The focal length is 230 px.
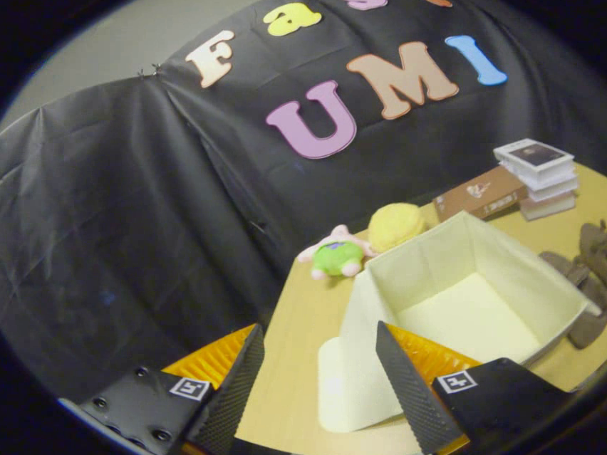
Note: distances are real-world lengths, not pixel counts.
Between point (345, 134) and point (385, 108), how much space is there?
194 mm

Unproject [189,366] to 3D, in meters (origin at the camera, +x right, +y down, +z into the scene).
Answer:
(-0.057, 0.075, 0.083)

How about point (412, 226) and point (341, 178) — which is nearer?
point (412, 226)

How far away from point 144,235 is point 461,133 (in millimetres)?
1234

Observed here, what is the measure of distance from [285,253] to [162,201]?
0.588 m

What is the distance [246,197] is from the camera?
0.962m

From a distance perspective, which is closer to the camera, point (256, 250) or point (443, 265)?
point (443, 265)

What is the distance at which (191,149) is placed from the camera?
83.4cm

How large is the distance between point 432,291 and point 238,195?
83.7cm

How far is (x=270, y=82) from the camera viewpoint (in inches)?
29.18

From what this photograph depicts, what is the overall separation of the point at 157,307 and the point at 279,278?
0.569 meters

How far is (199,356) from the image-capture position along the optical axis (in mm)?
94

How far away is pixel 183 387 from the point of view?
0.197 ft

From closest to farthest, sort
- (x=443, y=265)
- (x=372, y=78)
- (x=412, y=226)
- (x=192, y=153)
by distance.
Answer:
(x=443, y=265) → (x=412, y=226) → (x=372, y=78) → (x=192, y=153)

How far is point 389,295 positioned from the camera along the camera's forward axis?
0.377 meters

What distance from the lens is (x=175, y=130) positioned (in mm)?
809

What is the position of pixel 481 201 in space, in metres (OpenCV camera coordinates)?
(0.441, -0.080, 0.456)

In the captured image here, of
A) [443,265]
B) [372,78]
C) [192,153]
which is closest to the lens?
[443,265]

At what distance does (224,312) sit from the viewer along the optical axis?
794 mm

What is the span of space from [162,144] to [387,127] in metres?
0.897

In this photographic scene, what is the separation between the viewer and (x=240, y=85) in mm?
764

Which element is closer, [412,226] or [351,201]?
[412,226]

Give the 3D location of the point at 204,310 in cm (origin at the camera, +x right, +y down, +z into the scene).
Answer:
(-36.7, 33.7, 74.6)
